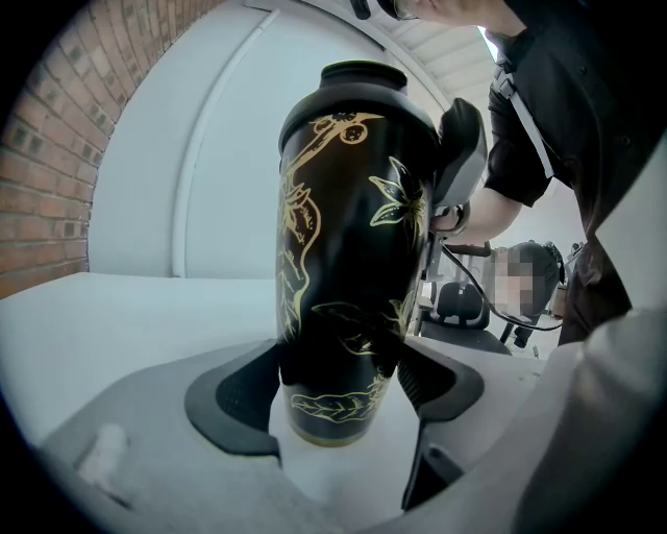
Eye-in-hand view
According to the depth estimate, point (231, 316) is 9.7 inches from the camera.
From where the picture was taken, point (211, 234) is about 16.6 inches away.
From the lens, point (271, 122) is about 17.7 inches away.
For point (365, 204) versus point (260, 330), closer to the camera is point (365, 204).
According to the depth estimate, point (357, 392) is 3.1 inches from the camera.
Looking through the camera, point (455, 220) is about 5.0 inches away.
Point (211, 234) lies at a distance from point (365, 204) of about 21.7 inches.
